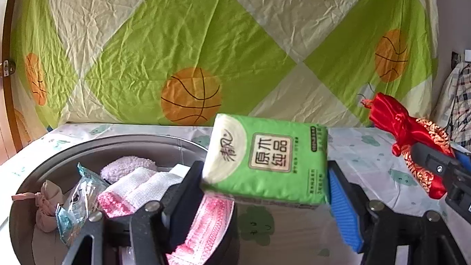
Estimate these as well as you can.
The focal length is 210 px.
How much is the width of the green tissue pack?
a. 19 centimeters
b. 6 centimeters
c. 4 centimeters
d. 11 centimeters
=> b.
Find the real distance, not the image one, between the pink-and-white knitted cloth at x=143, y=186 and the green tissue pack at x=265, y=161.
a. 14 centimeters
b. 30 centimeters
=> a.
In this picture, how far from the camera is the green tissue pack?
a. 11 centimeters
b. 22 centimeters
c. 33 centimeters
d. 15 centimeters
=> a.
